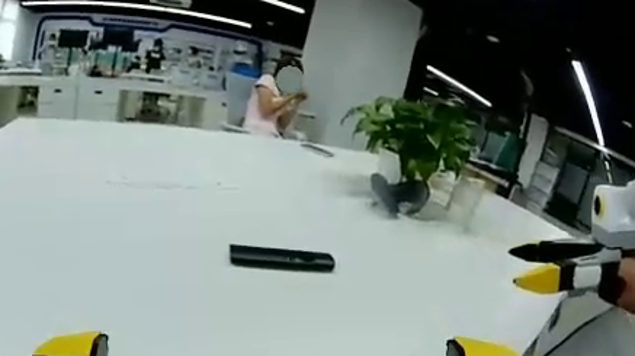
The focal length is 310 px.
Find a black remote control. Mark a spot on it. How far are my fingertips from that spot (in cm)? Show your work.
Where the fingertips would meet: at (276, 303), depth ≈ 12.4 cm
Black remote control: at (282, 260), depth ≈ 41.3 cm
Forward = object depth - fingertip depth = 41.3 - 12.4 = 28.9 cm
Right of the fingertips ≈ 0.3 cm
Down from the fingertips ≈ 5.3 cm
Straight-line distance = sqrt(forward^2 + right^2 + down^2) = sqrt(28.9^2 + 0.3^2 + 5.3^2) = 29.4 cm
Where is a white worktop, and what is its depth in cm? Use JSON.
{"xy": [164, 205], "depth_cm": 50.3}
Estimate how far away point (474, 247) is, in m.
0.63
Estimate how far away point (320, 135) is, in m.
3.08
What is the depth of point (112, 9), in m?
3.97
